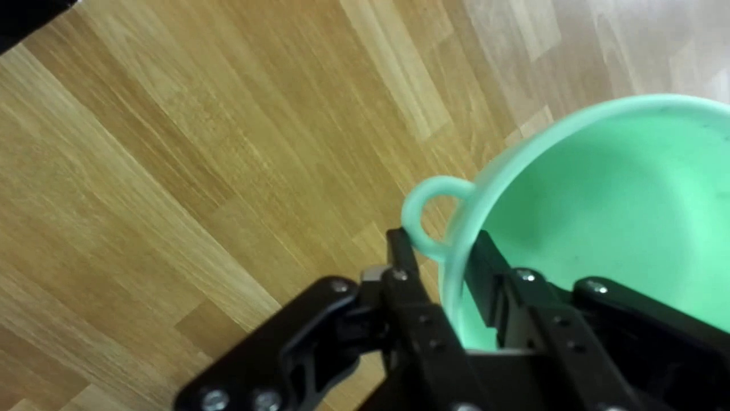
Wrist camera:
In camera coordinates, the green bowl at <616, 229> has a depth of 0.214 metres.
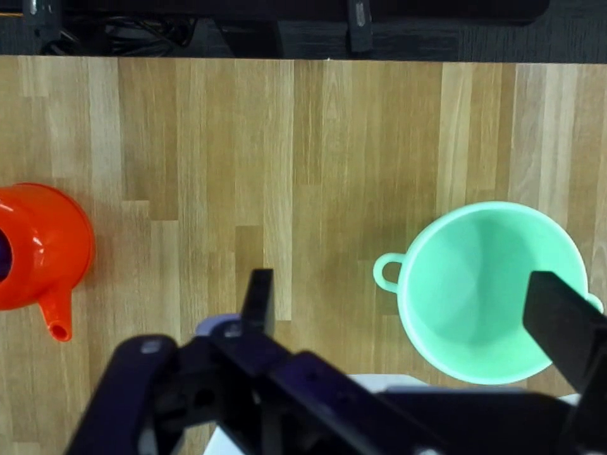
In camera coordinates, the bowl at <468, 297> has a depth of 0.440 metres.
